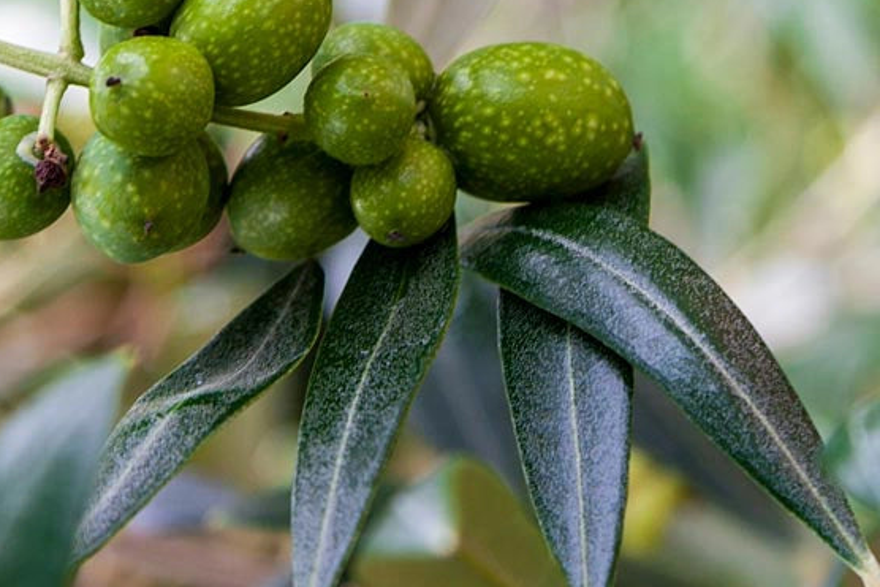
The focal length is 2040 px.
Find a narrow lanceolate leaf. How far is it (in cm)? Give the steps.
Position in the image: (671, 342)
Opposite edges: (519, 209), (868, 551)
Size in pixels = √((868 - 519)² + (551 - 209)²) = 489 px
Real size ≈ 4.6 cm
Distance = focal length · real size / size in pixels = 2040 · 4.6 / 489 = 19.2 cm
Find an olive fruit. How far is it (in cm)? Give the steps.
Position in the image: (531, 121)
Opposite edges: (431, 111), (632, 130)
Size in pixels = √((632 - 431)² + (130 - 111)²) = 202 px
Real size ≈ 2.0 cm
Distance = focal length · real size / size in pixels = 2040 · 2.0 / 202 = 20.2 cm
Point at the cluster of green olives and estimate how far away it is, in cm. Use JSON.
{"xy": [212, 71], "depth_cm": 19.1}
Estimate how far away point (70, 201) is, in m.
0.20
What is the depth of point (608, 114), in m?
0.20
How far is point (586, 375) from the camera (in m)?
0.20
